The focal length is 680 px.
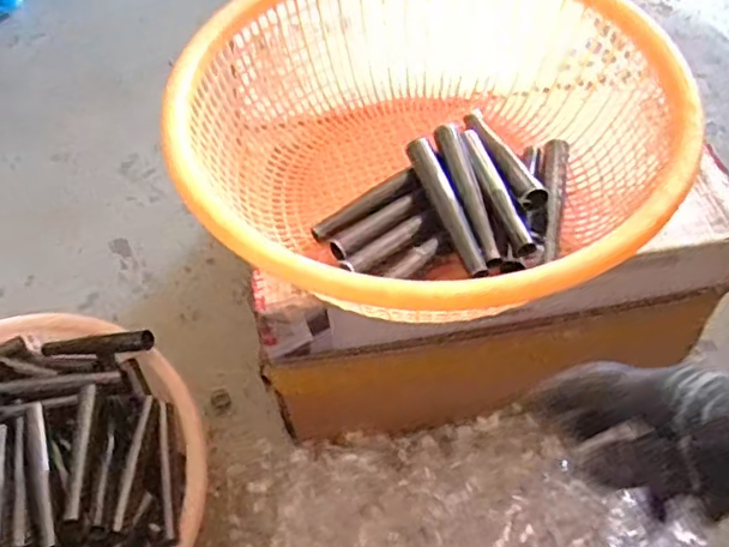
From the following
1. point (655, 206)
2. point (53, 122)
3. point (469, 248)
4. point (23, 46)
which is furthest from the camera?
point (23, 46)

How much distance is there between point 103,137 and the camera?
1.103m

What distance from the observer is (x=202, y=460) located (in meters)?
0.686

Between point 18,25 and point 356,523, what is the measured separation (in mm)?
1107

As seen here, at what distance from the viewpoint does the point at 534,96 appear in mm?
680

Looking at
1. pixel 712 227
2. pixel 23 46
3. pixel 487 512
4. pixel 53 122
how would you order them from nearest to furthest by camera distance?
pixel 712 227
pixel 487 512
pixel 53 122
pixel 23 46

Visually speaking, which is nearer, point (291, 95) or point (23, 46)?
point (291, 95)

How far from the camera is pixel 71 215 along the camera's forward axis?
1.022 m

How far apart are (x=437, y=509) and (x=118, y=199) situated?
0.664m

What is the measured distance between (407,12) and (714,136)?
2.177ft

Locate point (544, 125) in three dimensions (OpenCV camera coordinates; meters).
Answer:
(0.175, -0.144, 0.666)

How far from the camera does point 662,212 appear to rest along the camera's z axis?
44.5 centimetres

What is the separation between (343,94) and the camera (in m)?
0.709

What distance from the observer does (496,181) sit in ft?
1.923

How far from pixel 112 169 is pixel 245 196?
0.537 metres

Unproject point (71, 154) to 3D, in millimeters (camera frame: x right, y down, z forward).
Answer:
(-466, -190, 1088)

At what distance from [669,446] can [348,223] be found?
331 millimetres

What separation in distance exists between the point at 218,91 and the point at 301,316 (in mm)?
208

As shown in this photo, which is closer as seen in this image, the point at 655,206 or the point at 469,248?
the point at 655,206

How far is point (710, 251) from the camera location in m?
0.600

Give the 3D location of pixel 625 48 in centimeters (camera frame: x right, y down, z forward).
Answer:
(22.4, -19.3, 58.8)

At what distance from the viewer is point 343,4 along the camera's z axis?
0.669 meters

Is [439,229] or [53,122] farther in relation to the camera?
[53,122]
